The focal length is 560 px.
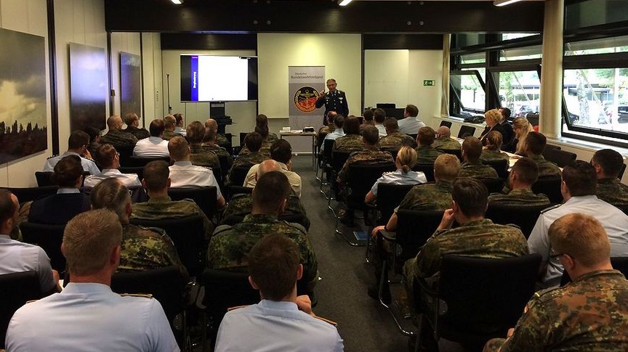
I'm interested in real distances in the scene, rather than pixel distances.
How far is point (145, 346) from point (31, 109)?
525 cm

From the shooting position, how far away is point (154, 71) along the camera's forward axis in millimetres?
12660

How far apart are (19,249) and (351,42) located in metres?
10.9

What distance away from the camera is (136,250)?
266 centimetres

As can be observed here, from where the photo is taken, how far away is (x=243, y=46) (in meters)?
13.2

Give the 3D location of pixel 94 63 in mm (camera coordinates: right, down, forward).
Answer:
(-3300, -1697, 8382)

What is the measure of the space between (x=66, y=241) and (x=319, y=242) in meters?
4.33

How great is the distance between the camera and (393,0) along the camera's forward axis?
9.49 m

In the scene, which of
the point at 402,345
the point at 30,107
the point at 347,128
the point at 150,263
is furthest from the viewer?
the point at 347,128

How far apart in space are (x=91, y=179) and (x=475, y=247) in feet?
10.4

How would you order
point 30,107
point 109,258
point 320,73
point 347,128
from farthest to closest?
1. point 320,73
2. point 347,128
3. point 30,107
4. point 109,258

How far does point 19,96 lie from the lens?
5.75m

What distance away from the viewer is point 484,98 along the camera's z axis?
1252 cm

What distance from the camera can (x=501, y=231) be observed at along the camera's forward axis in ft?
9.10

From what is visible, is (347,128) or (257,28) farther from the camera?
(257,28)

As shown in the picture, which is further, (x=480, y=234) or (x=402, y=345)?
(x=402, y=345)

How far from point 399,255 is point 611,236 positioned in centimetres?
134

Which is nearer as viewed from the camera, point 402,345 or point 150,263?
point 150,263

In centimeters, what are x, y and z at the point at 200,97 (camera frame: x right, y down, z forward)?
(-250, -174, 1233)

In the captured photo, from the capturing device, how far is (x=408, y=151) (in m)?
4.74

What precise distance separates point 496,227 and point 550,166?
277 centimetres

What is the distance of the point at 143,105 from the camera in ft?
38.0

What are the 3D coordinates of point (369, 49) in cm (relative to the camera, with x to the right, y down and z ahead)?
(133, -302, 1335)
